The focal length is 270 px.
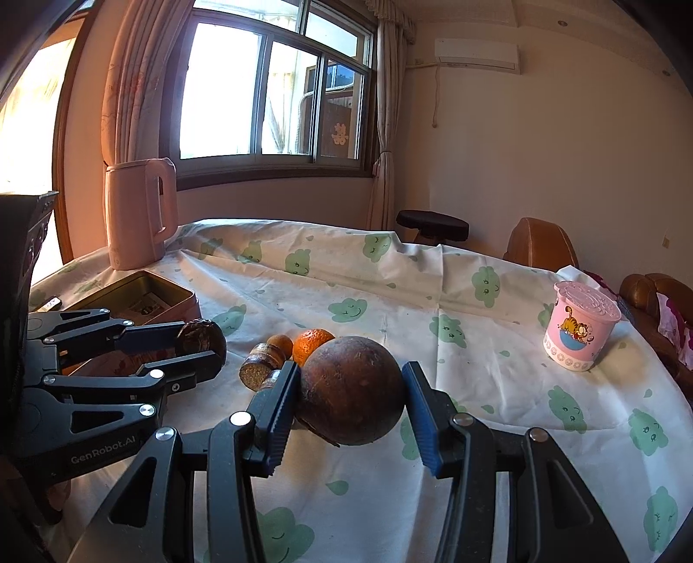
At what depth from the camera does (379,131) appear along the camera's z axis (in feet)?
6.408

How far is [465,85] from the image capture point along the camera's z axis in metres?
1.638

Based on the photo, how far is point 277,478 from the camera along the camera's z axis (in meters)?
0.135

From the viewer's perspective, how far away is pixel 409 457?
6.03 inches

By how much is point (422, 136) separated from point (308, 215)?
1.393m

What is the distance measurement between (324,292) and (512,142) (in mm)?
2323

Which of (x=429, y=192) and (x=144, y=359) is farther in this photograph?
(x=429, y=192)

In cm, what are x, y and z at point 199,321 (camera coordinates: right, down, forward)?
(-9.7, 1.5, 15.2)

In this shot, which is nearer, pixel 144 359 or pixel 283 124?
pixel 144 359

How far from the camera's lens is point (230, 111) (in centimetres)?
110.1

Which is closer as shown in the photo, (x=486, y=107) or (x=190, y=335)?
(x=190, y=335)

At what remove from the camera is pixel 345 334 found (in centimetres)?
27.8

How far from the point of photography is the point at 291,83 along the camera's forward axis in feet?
4.339

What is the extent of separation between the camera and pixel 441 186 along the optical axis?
2195 millimetres

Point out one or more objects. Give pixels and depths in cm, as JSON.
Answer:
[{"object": "larger round brown fruit", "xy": [351, 390], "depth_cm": 9.3}]

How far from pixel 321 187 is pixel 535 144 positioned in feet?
6.023

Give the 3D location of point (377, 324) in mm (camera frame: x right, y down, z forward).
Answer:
(31, 30, 299)

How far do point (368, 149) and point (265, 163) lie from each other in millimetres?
1080
